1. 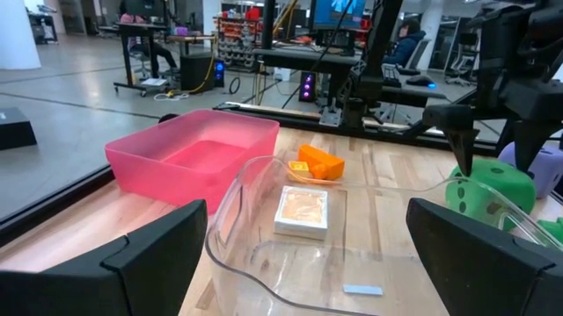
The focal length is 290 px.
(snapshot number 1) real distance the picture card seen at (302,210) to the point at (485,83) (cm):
28.8
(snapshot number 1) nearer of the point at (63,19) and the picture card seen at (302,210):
picture card seen at (302,210)
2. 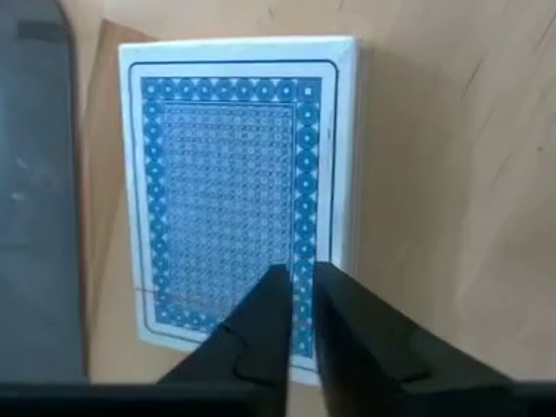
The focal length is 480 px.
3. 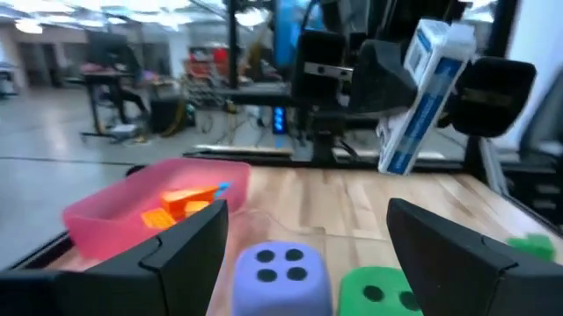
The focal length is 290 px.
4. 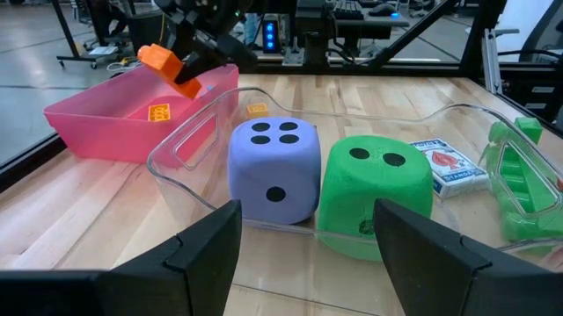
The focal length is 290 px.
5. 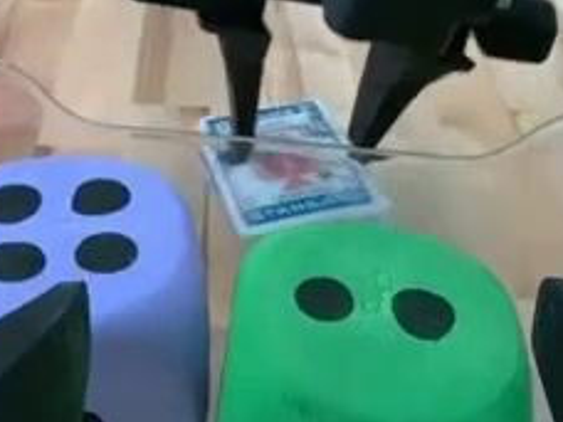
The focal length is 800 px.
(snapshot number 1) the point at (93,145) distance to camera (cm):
260.5
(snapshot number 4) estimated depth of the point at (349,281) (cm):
22.5
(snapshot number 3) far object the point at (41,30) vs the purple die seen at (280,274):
point at (41,30)
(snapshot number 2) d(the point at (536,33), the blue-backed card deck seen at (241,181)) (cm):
7.6
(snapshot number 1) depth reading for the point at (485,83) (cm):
36.2
